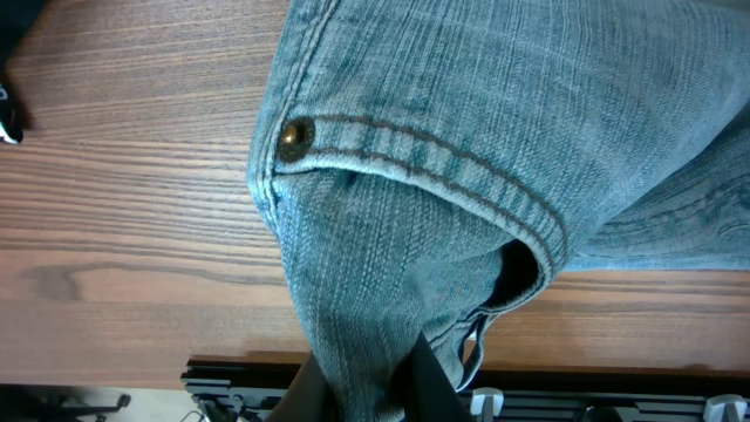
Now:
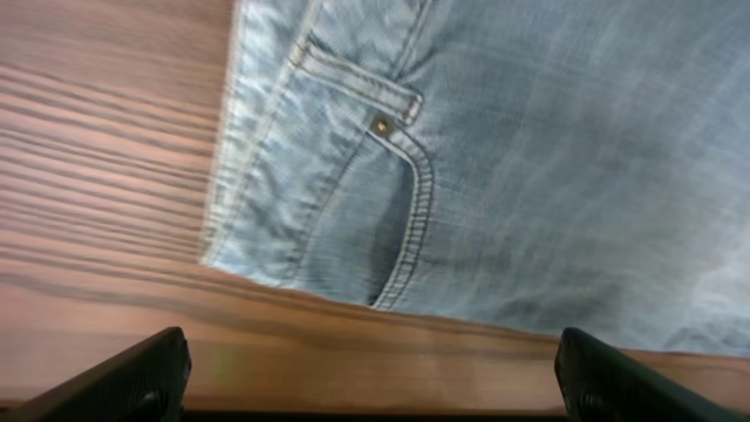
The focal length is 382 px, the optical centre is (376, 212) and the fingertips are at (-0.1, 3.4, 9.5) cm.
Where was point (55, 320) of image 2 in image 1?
[226, 298]
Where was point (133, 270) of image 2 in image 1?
[260, 259]
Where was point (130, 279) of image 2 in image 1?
[260, 266]
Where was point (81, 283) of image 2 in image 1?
[232, 271]
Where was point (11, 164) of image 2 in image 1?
[181, 199]
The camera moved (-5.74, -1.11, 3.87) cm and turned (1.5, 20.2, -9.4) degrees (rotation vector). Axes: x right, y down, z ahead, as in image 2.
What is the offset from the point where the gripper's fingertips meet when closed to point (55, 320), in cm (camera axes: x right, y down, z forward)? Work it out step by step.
Match in image 1: (226, 298)
Lens distortion: small
Without the rotation = (226, 298) rotated by (-1.5, -20.2, 9.4) degrees = (17, 286)
Parallax in x = 17 - 55 = -38 px
Pixels from centre = 17 - 376 = -359 px
Depth = (focal length × move right - pixels from centre × move ahead) / parallax = (382 × (-5.74) - (-359) × 3.87) / (-38) = (-2192.68 - (-1389.33)) / (-38) = -803.35 / (-38) = 21.1 cm
Right of the camera ≈ -18.0 cm
Down from the camera ≈ 6.1 cm
From the fingertips = (right, down, depth) - fingertips = (-18.0, 6.1, 21.1) - (-0.1, 3.4, 9.5) = (-17.9, 2.7, 11.6) cm
Between the fingers? no
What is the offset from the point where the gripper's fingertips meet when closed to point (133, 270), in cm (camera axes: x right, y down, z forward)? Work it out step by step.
Match in image 1: (260, 259)
Lens distortion: small
Without the rotation = (260, 259) rotated by (-1.5, -20.2, 9.4) degrees = (78, 244)
Parallax in x = 78 - 133 = -55 px
Pixels from centre = 78 - 376 = -298 px
Depth = (focal length × move right - pixels from centre × move ahead) / parallax = (382 × (-5.74) - (-298) × 3.87) / (-55) = (-2192.68 - (-1153.26)) / (-55) = -1039.42 / (-55) = 18.9 cm
Right of the camera ≈ -12.2 cm
Down from the camera ≈ 2.9 cm
From the fingertips = (right, down, depth) - fingertips = (-12.2, 2.9, 18.9) - (-0.1, 3.4, 9.5) = (-12.1, -0.5, 9.4) cm
Between the fingers? no
